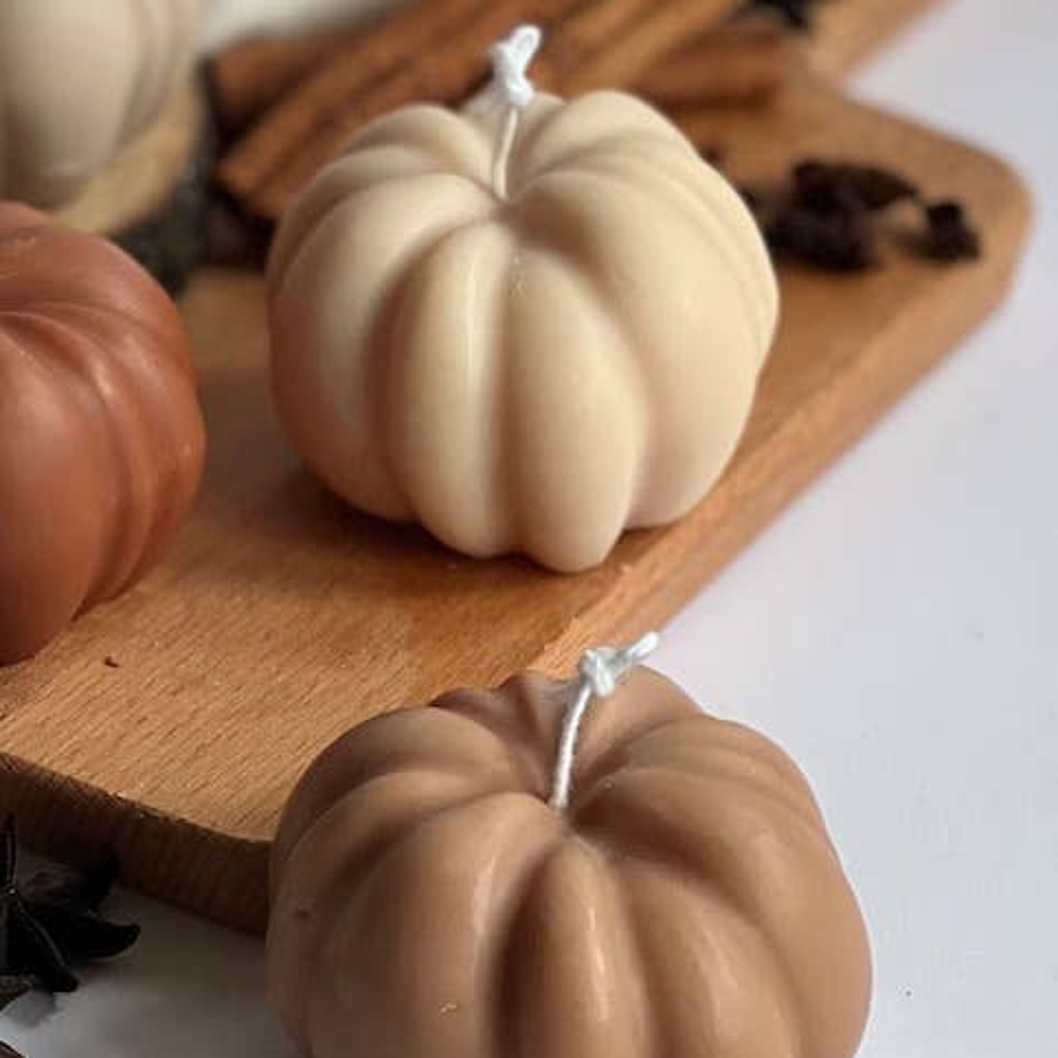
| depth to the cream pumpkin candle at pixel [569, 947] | 0.477 metres |
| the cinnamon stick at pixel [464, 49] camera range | 0.652 metres |
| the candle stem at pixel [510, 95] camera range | 0.564 metres |
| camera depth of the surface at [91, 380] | 0.547 metres |
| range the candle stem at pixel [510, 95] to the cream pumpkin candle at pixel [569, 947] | 0.118 metres |
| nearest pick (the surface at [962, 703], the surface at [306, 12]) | The surface at [962, 703] |
